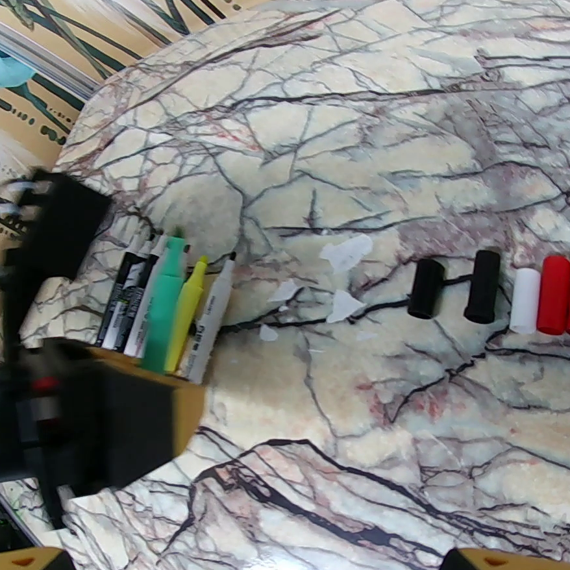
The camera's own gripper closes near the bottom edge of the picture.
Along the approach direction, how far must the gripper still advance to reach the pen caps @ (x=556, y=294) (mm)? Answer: approx. 108mm
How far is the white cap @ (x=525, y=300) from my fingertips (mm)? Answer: approx. 173mm
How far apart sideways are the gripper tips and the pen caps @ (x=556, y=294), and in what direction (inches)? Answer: 5.6in to the right
